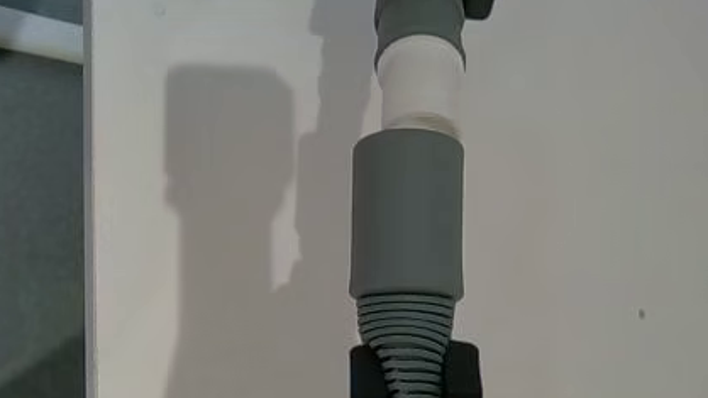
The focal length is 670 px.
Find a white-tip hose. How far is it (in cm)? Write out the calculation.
Position in the image: (420, 68)
Opposite edges: (380, 81), (461, 88)
Size in the image = √((461 − 380)² + (88 − 81)²) = 81 px
Real size ≈ 2.2 cm
Depth = focal length × real size ÷ size in the image = 670 × 2.2 ÷ 81 = 18.2 cm
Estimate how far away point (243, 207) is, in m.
0.299
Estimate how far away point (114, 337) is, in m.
0.254
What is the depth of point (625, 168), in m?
0.433
